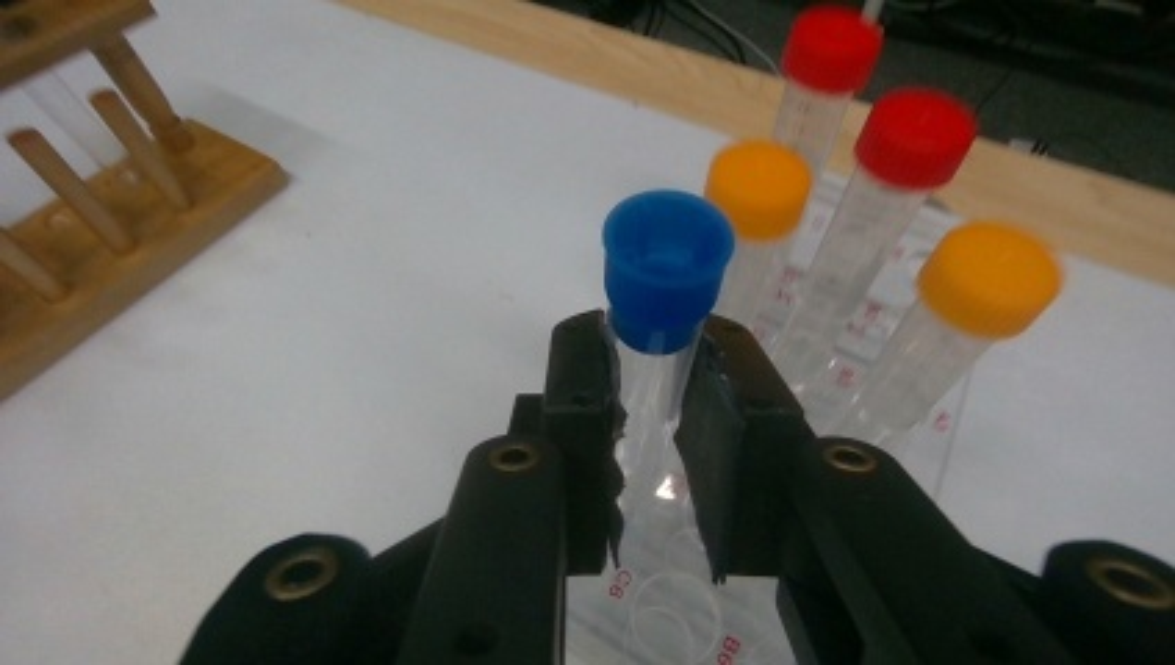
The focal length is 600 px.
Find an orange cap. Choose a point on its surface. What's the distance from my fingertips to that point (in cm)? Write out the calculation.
Where the fingertips would meet: at (634, 366), depth: about 11.2 cm
Orange cap: at (990, 278), depth: about 10.6 cm
Ahead = object depth - fingertip depth = 10.6 - 11.2 = -0.6 cm
Right of the fingertips: about 6.3 cm
Down from the fingertips: about -1.6 cm
Total distance = sqrt(ahead^2 + right^2 + down^2) = sqrt((-0.6)^2 + 6.3^2 + (-1.6)^2) = 6.5 cm
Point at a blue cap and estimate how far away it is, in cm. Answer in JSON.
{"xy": [666, 228], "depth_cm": 6.4}
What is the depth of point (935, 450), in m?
0.217
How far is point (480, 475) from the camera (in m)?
0.067
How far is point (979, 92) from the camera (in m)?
1.380
